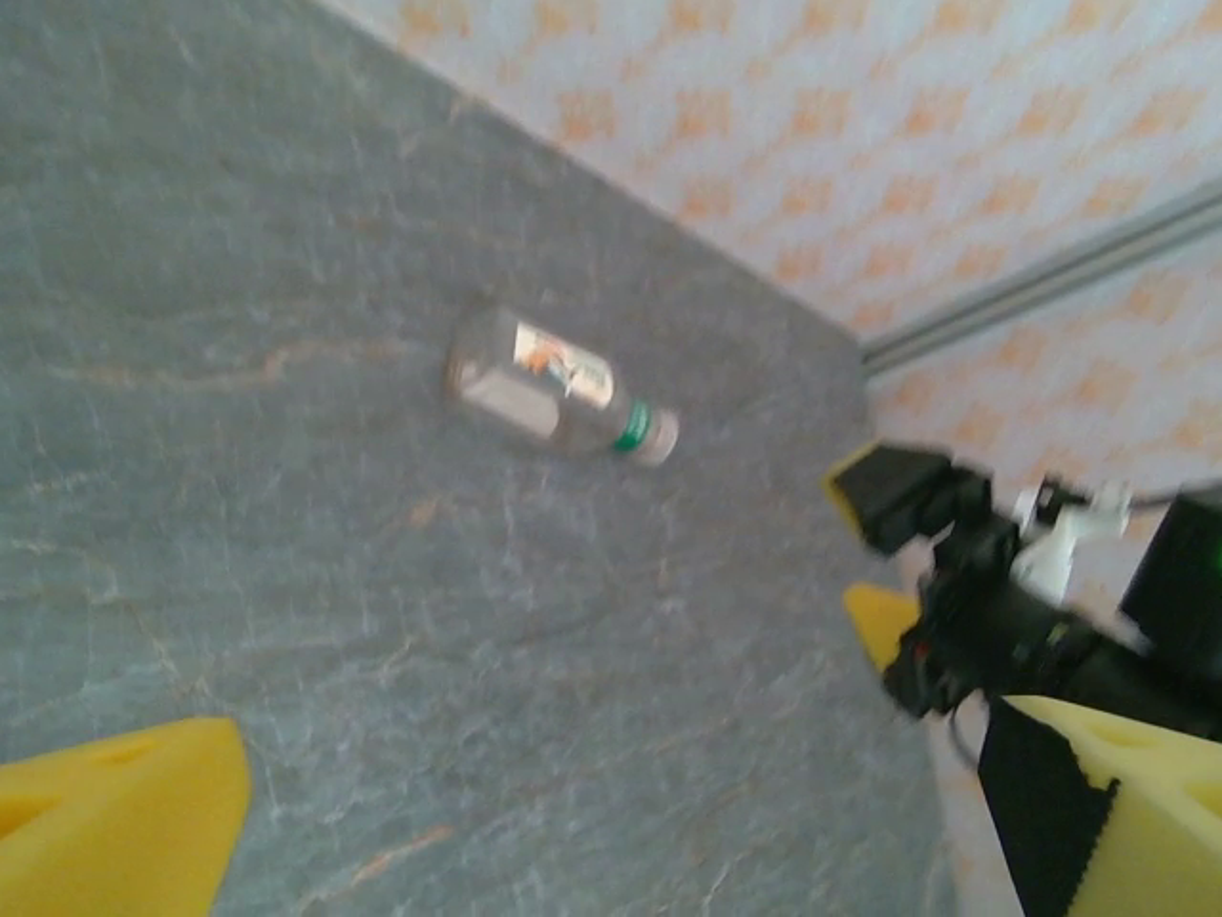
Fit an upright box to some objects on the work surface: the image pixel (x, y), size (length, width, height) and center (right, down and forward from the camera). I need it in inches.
1. clear plastic bottle: [550, 390]; [6.3, 1.9, 2.4]; [-1.1, -1.3, 19.4] in

